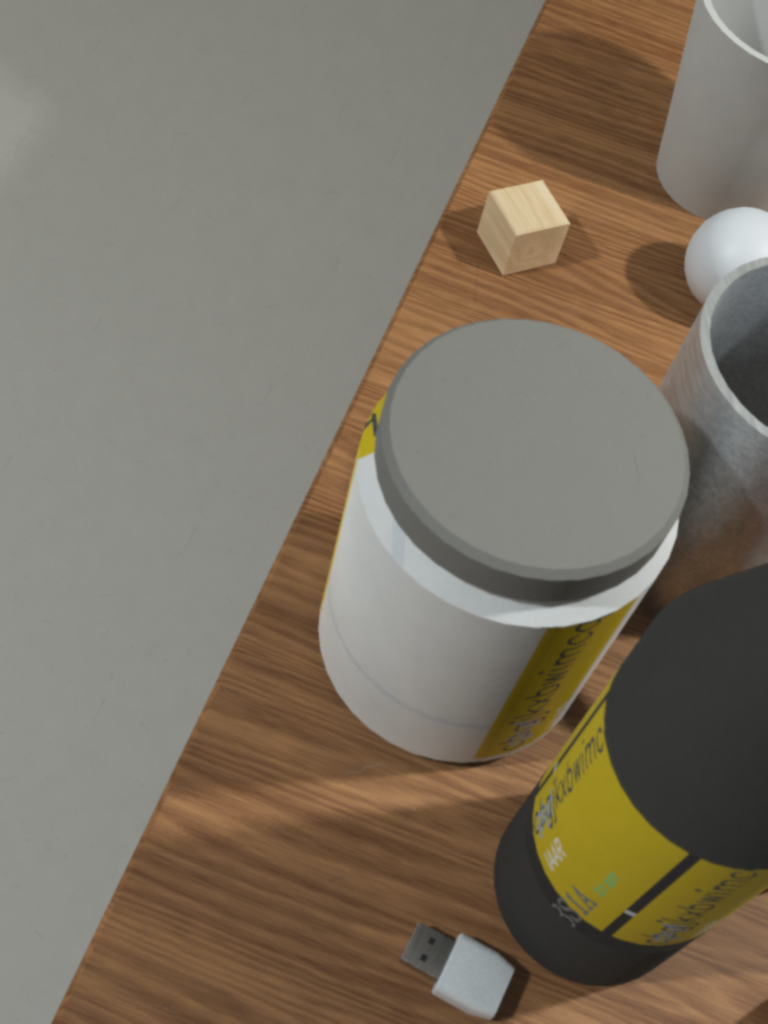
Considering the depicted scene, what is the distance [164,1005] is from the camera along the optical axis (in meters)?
0.365

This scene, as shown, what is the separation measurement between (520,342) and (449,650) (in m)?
0.084

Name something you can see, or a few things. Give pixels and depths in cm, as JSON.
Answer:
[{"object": "jar", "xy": [497, 535], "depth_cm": 32.0}]

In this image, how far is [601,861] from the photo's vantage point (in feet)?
1.046

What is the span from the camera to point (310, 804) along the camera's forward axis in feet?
1.317

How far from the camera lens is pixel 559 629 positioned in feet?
1.095

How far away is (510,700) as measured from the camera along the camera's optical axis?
1.216 feet

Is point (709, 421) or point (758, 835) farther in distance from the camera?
point (709, 421)

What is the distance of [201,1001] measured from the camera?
0.367 m

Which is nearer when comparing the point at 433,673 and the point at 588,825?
the point at 588,825

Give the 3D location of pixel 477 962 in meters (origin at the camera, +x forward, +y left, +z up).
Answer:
(0.375, -0.026, -0.128)

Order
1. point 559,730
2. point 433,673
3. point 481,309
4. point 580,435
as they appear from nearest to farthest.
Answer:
point 580,435, point 433,673, point 559,730, point 481,309

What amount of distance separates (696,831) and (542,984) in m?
0.126

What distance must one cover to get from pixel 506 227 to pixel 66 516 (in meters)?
0.728

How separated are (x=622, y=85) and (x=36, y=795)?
0.700 metres

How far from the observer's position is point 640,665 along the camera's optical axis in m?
0.284

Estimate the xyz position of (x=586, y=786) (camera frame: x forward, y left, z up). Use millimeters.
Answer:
(314, -48, -65)

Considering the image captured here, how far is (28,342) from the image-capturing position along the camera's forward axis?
4.087 feet
